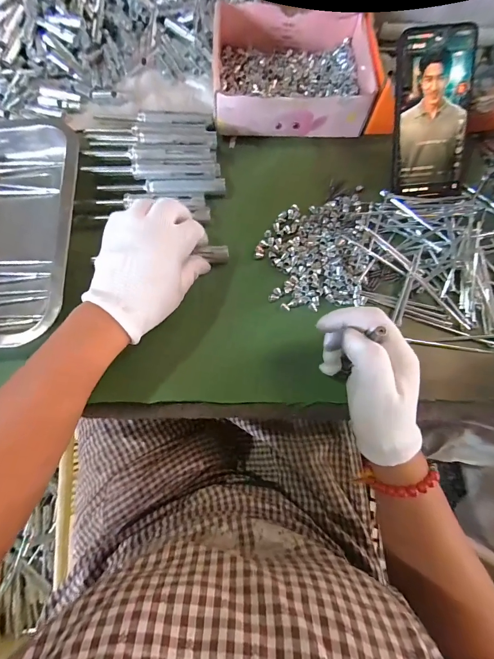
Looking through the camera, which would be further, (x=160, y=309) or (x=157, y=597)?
(x=160, y=309)

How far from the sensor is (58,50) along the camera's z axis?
1.287 feet

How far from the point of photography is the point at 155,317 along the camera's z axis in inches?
10.94

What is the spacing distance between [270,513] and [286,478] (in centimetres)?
7.0

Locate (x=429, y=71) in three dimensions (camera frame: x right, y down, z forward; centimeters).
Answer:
(18.4, -26.0, 31.7)

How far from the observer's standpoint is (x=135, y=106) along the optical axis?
395 millimetres

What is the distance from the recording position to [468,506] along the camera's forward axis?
1.997 ft

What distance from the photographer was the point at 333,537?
0.37 metres

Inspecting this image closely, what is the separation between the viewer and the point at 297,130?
0.37m

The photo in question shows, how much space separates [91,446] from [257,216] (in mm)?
372

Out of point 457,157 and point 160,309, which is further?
point 457,157

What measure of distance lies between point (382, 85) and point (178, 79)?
0.25 m

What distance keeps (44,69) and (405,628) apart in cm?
64.0

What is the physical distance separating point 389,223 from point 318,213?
78 mm

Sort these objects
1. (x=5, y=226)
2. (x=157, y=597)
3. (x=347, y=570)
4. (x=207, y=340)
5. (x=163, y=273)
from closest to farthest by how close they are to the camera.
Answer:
1. (x=157, y=597)
2. (x=347, y=570)
3. (x=163, y=273)
4. (x=207, y=340)
5. (x=5, y=226)

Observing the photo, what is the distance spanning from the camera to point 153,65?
40.2 centimetres

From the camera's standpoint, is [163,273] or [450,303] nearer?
[163,273]

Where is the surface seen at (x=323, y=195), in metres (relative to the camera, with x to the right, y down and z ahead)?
(0.087, -0.153, 0.359)

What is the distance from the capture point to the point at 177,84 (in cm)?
40.4

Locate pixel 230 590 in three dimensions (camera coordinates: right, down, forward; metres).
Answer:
(-0.009, 0.153, 0.184)

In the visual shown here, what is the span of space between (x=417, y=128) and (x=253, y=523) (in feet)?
1.39

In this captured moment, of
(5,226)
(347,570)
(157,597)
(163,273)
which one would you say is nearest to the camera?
(157,597)

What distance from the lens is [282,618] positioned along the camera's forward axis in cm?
16.8
